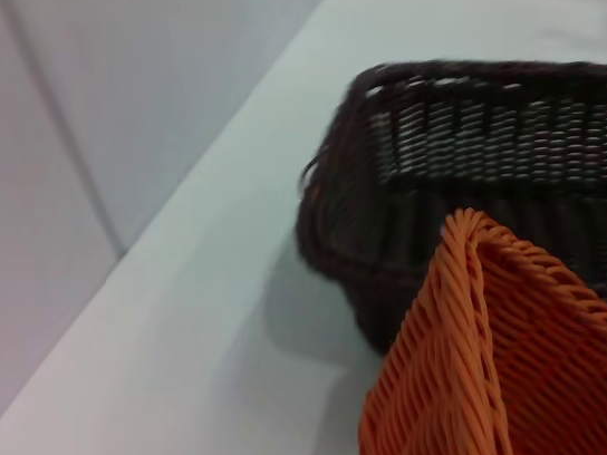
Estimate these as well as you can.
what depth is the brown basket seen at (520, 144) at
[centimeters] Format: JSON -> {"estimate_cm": 55.1}
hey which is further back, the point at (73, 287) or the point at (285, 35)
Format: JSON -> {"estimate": "point at (285, 35)"}
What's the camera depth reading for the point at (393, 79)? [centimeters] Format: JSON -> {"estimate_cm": 54.3}
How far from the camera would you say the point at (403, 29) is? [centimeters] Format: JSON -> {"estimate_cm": 75.0}
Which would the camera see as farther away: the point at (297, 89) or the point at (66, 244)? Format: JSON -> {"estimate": "point at (297, 89)"}
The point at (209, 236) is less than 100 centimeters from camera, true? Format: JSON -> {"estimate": true}
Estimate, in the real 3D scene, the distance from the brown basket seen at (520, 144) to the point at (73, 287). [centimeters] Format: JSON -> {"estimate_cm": 36.9}
